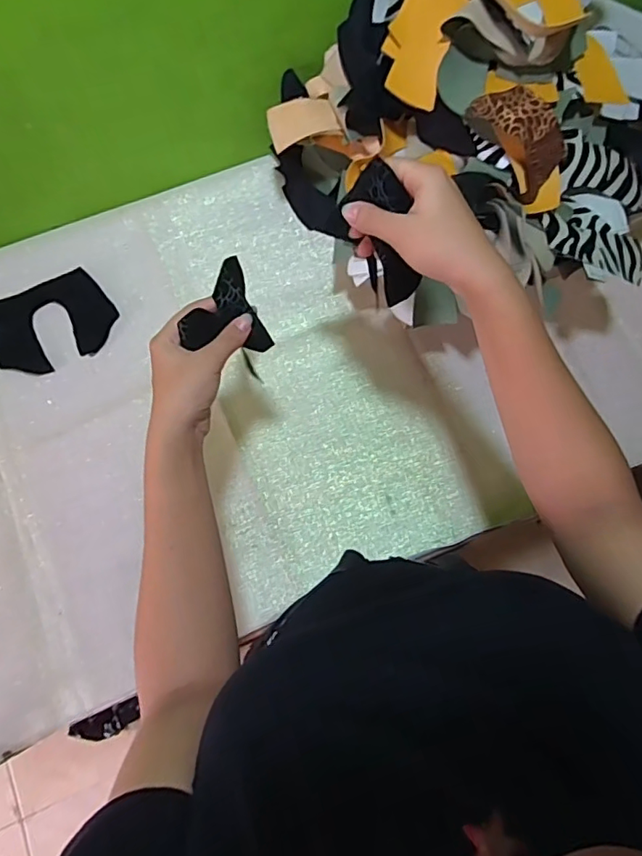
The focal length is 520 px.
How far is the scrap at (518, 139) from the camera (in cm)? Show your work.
Edges: (471, 102), (536, 198)
Actual span ≈ 11.5 cm
Span in the image = sqrt((536 - 471)^2 + (198 - 102)^2) = 116 px
Distance = focal length * actual span / span in the image = 520 * 11.5 / 116 = 51.6 cm
